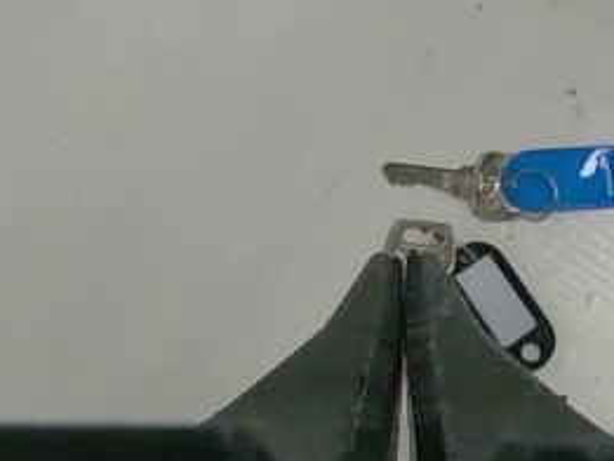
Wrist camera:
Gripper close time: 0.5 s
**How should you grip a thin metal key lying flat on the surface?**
Close the fingertips gently on its wide head and avoid pressing hard into the surface.

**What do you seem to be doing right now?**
I seem to be reaching for or picking up a key with my gripper.

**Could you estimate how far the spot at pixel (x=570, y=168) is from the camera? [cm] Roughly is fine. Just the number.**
31

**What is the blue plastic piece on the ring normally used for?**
Labelling a key

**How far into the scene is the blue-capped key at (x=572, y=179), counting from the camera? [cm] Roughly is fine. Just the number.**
31

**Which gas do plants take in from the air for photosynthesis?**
Carbon dioxide

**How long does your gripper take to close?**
0.5 seconds

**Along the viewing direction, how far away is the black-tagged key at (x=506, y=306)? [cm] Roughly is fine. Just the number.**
31

